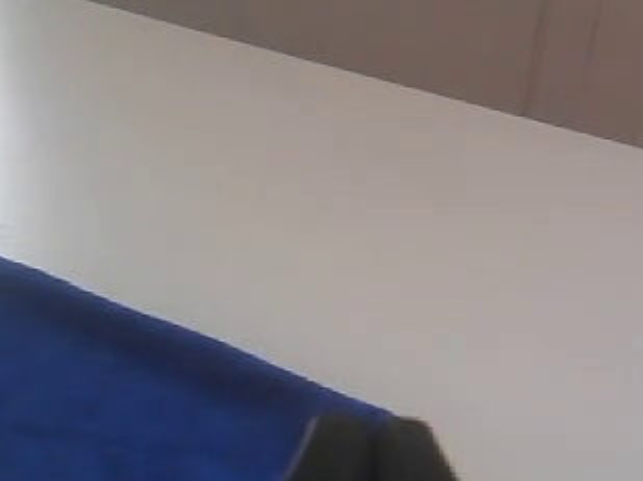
Query: Tell me how much more distant the spot at pixel 340,263 is than the blue towel at pixel 13,436.
Result: about 0.133 m
Query: Which is closer to where the photo was taken from, the spot at pixel 562,311 or the spot at pixel 442,3?
Result: the spot at pixel 562,311
Query: What's the z-distance of the spot at pixel 342,198 from the camera?
Result: about 0.690 m
Query: Is it the spot at pixel 527,80 or the spot at pixel 508,377 that's closer to the camera?
Result: the spot at pixel 508,377
Query: What's the camera's distance to the spot at pixel 558,438?
Result: about 0.516 m
Query: I'd like to know the distance between the blue towel at pixel 13,436 and the spot at pixel 340,263.
Result: about 0.221 m
